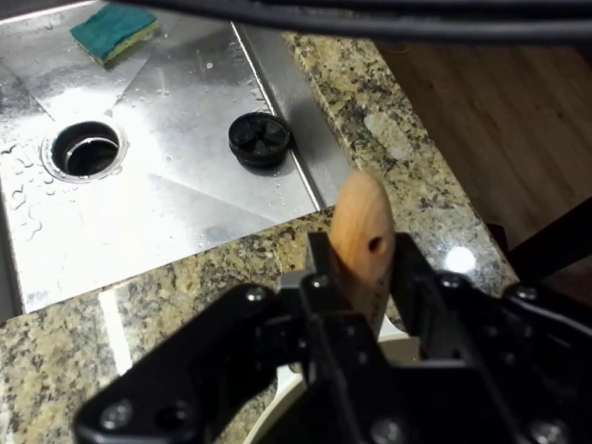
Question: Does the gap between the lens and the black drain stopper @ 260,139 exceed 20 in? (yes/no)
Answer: Yes.

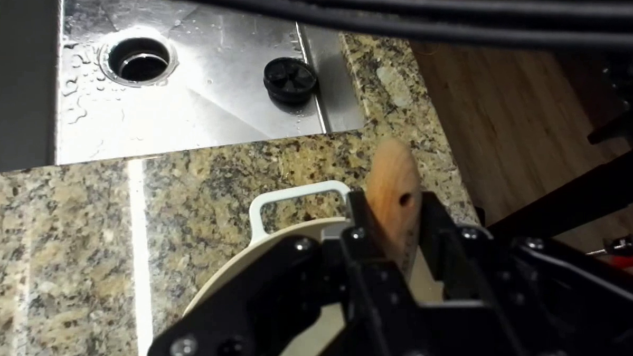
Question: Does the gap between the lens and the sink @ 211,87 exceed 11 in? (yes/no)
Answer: Yes.

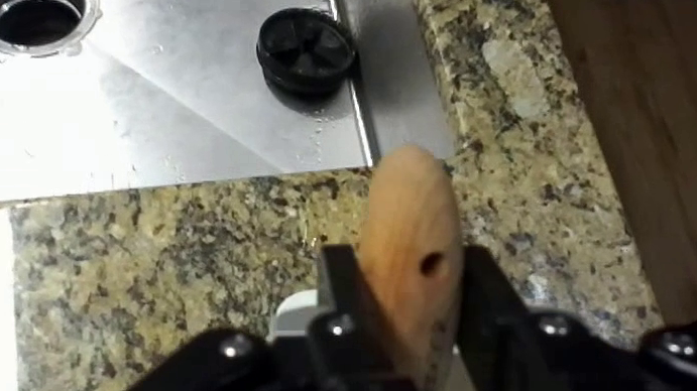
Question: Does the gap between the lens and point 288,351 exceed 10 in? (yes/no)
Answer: No.

